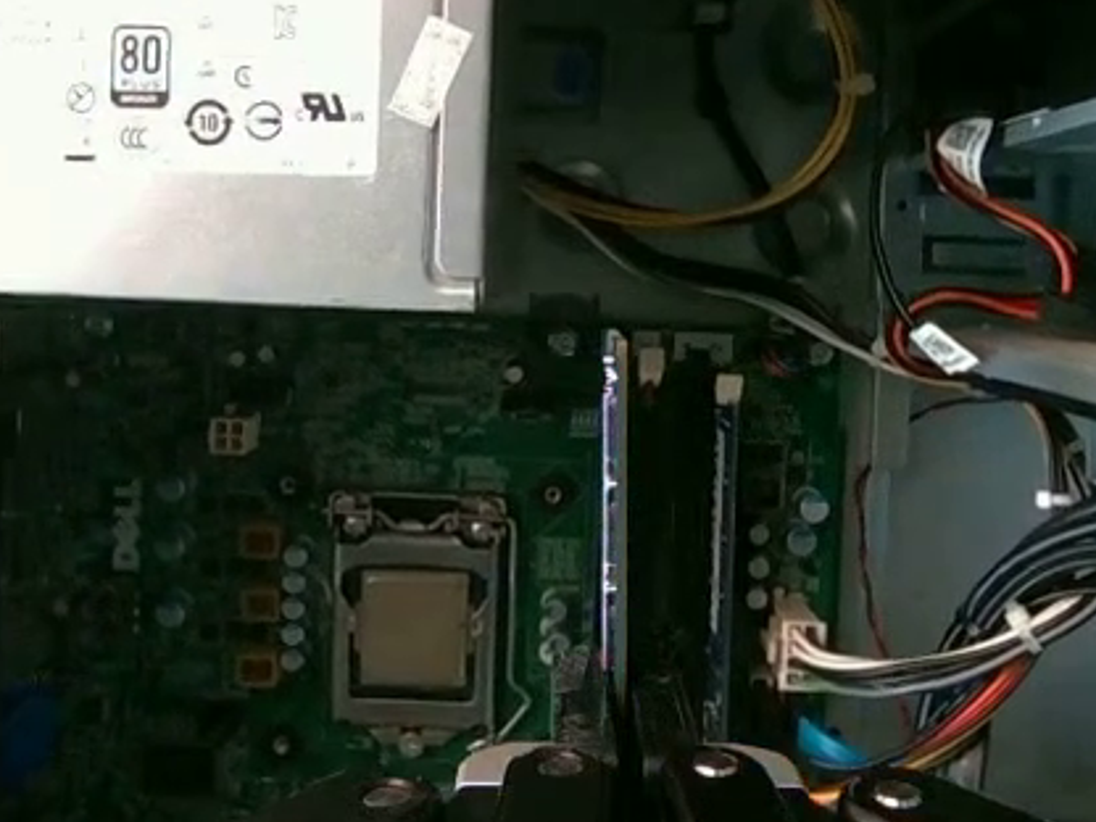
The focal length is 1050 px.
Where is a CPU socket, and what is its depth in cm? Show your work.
Position in the image: (425, 567)
Edges: (421, 496), (421, 736)
Apparent span = 736 - 496 = 240 px
True span ≈ 6.8 cm
Depth = focal length * true span / apparent span = 1050 * 6.8 / 240 = 29.8 cm
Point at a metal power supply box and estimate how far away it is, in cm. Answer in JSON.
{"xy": [61, 35], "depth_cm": 15.3}
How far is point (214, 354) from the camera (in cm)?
29.6
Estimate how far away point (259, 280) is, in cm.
15.3
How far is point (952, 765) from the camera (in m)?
0.248
